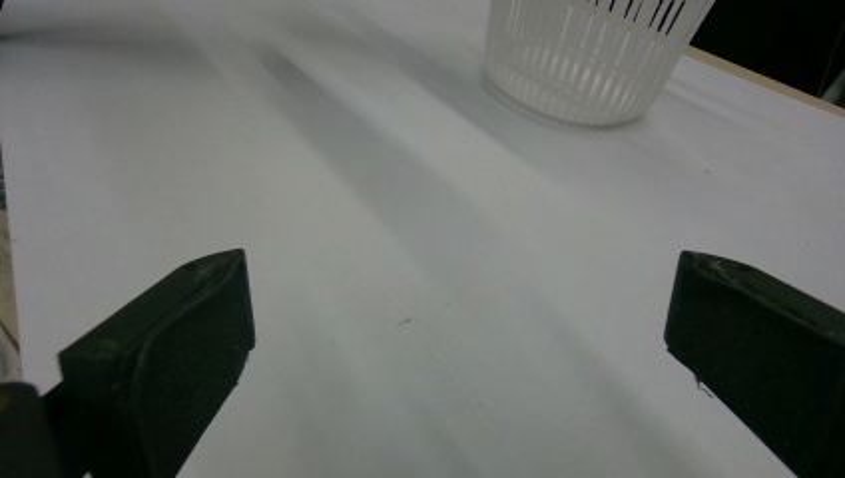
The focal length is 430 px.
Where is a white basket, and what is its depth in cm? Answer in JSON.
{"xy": [582, 56], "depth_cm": 25.4}
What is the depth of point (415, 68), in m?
0.33
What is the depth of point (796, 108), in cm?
33.3
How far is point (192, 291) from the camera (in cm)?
6.9
